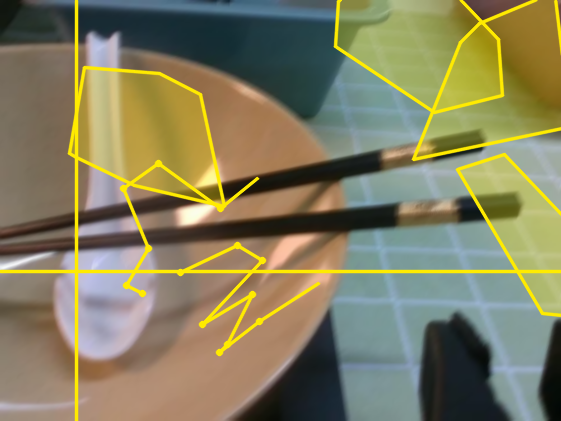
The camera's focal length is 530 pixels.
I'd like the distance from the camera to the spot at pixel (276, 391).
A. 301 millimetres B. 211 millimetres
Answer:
B. 211 millimetres
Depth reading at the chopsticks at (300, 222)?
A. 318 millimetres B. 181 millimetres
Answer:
B. 181 millimetres
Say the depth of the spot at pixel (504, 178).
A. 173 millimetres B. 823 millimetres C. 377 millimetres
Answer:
C. 377 millimetres
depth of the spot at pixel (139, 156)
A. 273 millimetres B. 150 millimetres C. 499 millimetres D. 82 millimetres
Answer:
A. 273 millimetres
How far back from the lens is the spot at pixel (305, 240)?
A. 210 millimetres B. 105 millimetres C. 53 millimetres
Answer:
A. 210 millimetres
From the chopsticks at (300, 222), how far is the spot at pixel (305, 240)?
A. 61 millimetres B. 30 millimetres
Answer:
B. 30 millimetres
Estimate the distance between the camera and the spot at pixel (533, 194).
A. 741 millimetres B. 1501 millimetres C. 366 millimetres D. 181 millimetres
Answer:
C. 366 millimetres
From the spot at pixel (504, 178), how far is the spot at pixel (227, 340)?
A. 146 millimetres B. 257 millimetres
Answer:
B. 257 millimetres
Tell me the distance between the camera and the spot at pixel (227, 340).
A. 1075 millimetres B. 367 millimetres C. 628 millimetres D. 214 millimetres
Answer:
D. 214 millimetres
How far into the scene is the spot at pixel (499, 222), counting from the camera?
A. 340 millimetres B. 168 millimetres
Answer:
A. 340 millimetres
